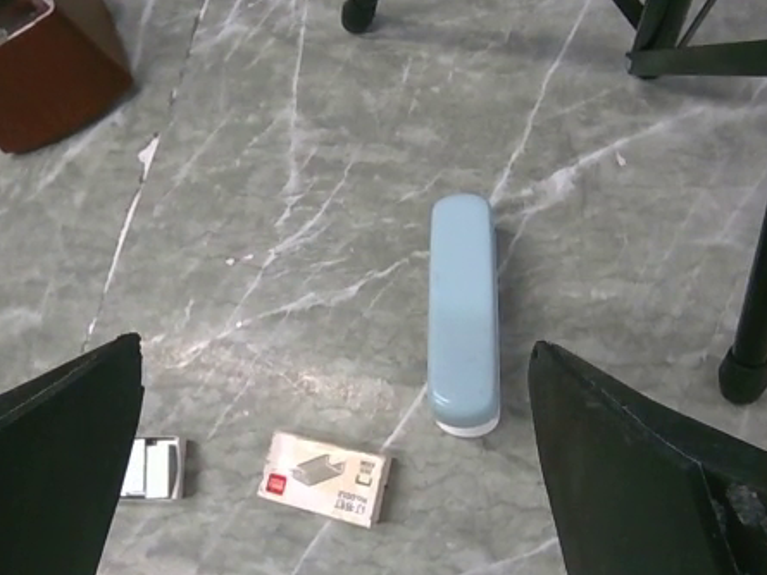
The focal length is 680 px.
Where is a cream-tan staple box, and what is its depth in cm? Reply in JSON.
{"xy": [312, 476], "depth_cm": 30.3}
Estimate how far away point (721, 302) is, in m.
0.306
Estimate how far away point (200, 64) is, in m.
0.412
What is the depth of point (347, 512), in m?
0.295
